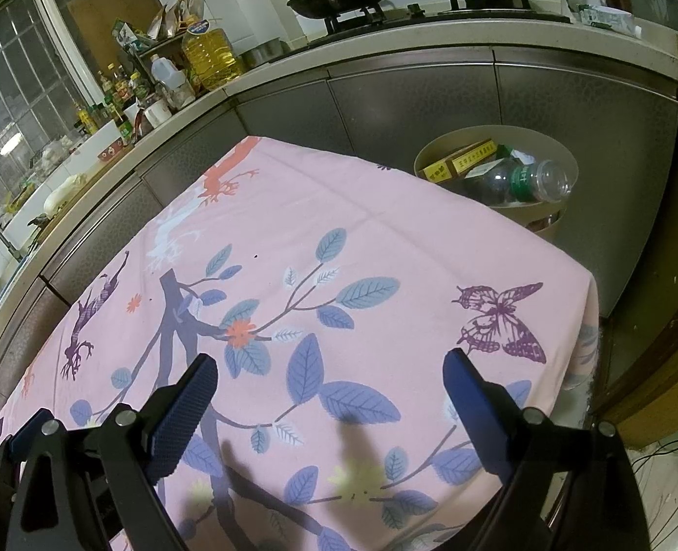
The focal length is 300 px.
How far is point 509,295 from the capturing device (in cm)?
19.3

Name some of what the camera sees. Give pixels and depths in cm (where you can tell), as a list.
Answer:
- beige bin [515, 214]
- pink tablecloth [375, 235]: 26.1 cm
- grey cabinet fronts [424, 103]: 53.3 cm
- plastic bottle [522, 181]: 25.6 cm

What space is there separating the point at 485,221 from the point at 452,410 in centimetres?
15.7

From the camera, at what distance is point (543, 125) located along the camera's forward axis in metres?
0.41

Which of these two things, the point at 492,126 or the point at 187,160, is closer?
the point at 492,126

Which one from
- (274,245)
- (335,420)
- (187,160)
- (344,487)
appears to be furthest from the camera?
(187,160)

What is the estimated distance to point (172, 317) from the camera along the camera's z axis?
0.28 m

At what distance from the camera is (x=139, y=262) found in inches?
15.85

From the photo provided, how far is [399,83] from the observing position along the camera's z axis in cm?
52.8

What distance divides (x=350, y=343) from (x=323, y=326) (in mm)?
26

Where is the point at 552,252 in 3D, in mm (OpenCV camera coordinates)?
(173, -18, 197)

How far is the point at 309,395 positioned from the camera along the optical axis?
197 mm

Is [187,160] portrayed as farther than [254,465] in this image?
Yes

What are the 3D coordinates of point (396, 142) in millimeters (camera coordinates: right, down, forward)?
(138, -311, 650)

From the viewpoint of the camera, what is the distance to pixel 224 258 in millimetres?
314

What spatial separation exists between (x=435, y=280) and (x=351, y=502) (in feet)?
0.55

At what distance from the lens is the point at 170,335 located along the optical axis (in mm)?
266

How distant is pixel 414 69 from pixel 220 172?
0.43 metres
